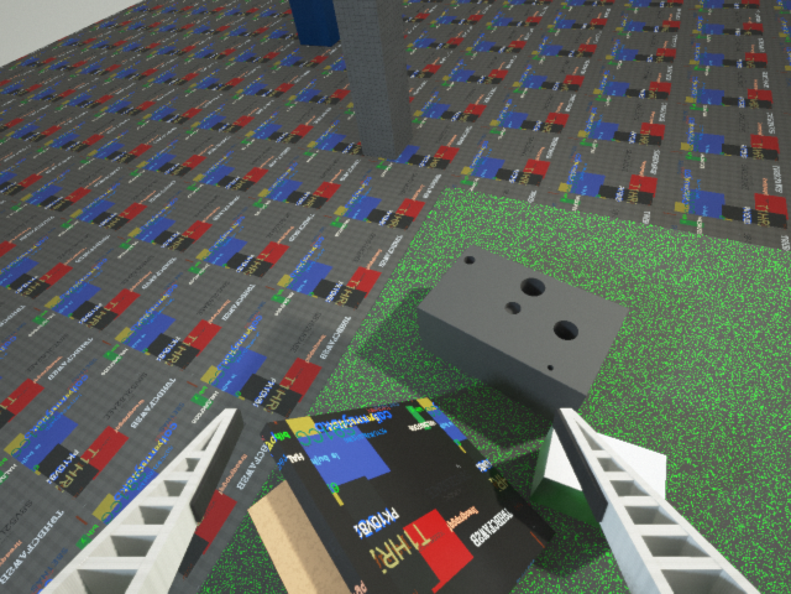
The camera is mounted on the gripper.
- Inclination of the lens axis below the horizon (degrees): 51 degrees
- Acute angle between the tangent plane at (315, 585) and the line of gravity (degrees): 90 degrees
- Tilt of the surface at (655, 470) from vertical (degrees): 90 degrees
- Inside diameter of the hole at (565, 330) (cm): 2 cm
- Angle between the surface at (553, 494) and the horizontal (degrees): 90 degrees
